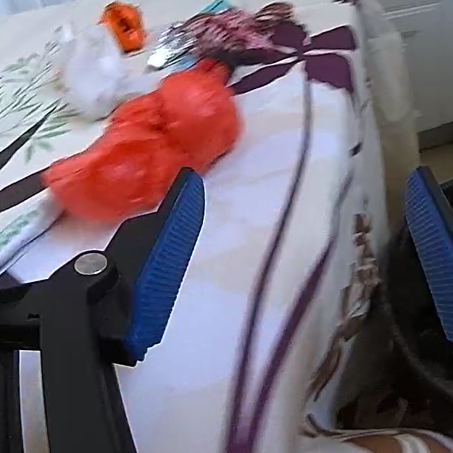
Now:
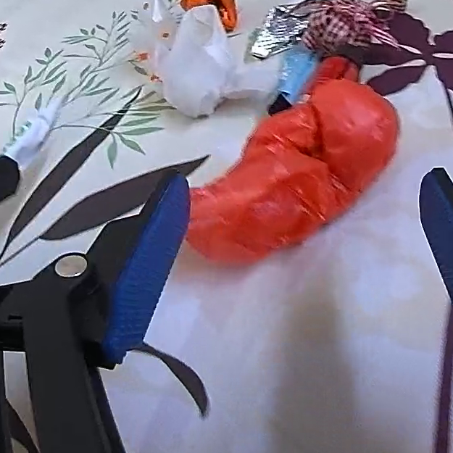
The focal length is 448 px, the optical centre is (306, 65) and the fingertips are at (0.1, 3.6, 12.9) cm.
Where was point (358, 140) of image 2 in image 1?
[189, 117]
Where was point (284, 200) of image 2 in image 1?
[125, 166]
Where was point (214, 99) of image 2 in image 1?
[107, 102]
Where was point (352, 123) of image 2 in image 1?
[187, 104]
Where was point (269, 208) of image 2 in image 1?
[113, 172]
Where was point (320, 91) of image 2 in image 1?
[169, 83]
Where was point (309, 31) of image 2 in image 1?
[197, 42]
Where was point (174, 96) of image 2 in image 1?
[75, 101]
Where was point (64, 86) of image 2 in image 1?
out of view
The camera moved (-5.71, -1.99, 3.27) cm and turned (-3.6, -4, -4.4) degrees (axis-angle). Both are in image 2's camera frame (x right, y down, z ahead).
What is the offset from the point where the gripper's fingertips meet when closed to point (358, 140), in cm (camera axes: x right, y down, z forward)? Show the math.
Same point in image 1: (189, 117)
Lens distortion: small
Corrected for the turn = (189, 117) rotated by (3.6, 4, 4.4) degrees = (220, 80)
Shift in x = 220 − 358 = -138 px
Pixels from centre = 220 − 306 = -86 px
Depth = (focal length × move right − pixels from centre × move ahead) ÷ shift = (448 × (-5.71) − (-86) × 3.27) ÷ (-138) = (-2558.08 − (-281.22)) ÷ (-138) = -2276.86 ÷ (-138) = 16.5 cm
Right of the camera = (x − centre x) × depth ÷ focal length = (358 − 306) × 16.5 ÷ 448 = 1.9 cm
Down from the camera = (y − centre y) × depth ÷ focal length = (140 − 65) × 16.5 ÷ 448 = 2.8 cm
From the fingertips = (right, down, depth) − fingertips = (1.9, 2.8, 16.5) − (0.1, 3.6, 12.9) = (1.8, -0.8, 3.6) cm
Between the fingers? no
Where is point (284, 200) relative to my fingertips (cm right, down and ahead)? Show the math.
Same point in image 1: (125, 166)
Lens distortion: too large to triangulate
Depth ≈ 14.4 cm
Right of the camera ≈ -0.7 cm
Down from the camera ≈ 4.5 cm
From the fingertips = (right, down, depth) − fingertips = (-0.7, 4.5, 14.4) − (0.1, 3.6, 12.9) = (-0.8, 0.9, 1.5) cm
Between the fingers? maybe
